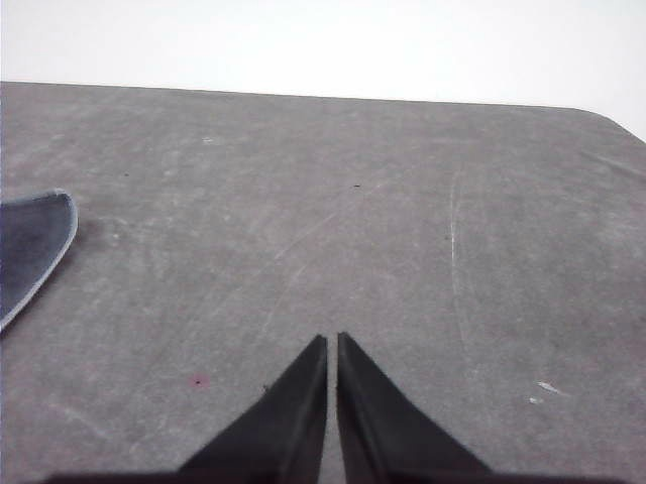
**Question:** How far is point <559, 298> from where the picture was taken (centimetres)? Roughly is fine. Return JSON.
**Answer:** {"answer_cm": 32}

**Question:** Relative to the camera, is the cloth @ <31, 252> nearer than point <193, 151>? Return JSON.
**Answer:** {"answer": true}

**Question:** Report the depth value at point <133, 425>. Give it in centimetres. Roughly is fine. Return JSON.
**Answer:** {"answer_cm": 22}

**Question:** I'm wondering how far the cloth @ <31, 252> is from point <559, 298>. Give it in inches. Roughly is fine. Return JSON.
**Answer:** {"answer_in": 15}

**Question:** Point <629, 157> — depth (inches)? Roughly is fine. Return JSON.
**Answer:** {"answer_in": 21}

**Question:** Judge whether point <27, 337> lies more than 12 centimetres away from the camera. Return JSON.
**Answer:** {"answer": true}

